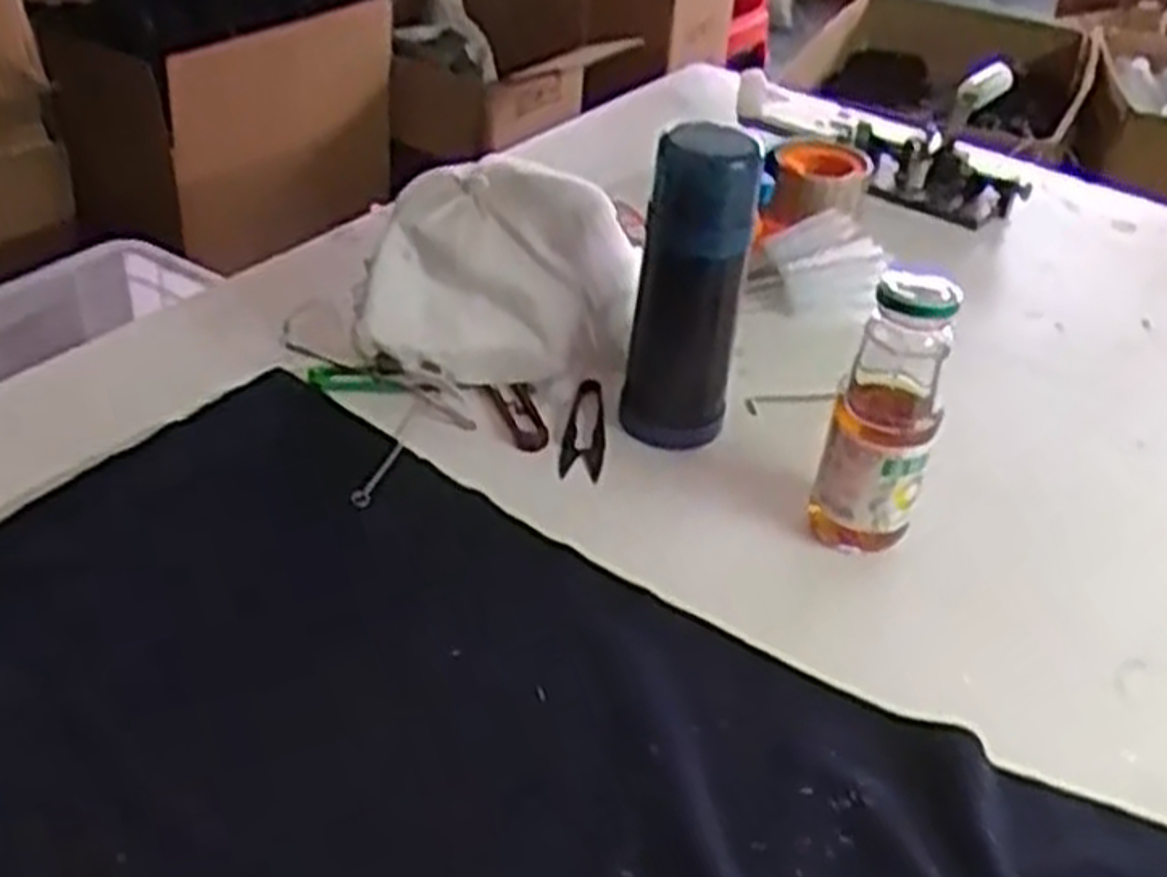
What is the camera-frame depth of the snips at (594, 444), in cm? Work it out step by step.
Edge pixels: (581, 382), (568, 473)
Real size parallel to the image plane ≈ 5.9 cm
Apparent size = √((581 − 568)² + (473 − 382)²) = 92 px
Focal length ≈ 1240 px
Depth = focal length × real size / apparent size = 1240 × 5.9 / 92 = 79.5 cm
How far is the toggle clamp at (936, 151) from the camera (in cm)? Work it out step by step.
Edge pixels: (857, 146), (1014, 72)
Real size parallel to the image plane ≈ 15.5 cm
Apparent size = √((1014 − 857)² + (146 − 72)²) = 174 px
Depth = focal length × real size / apparent size = 1240 × 15.5 / 174 = 110.5 cm
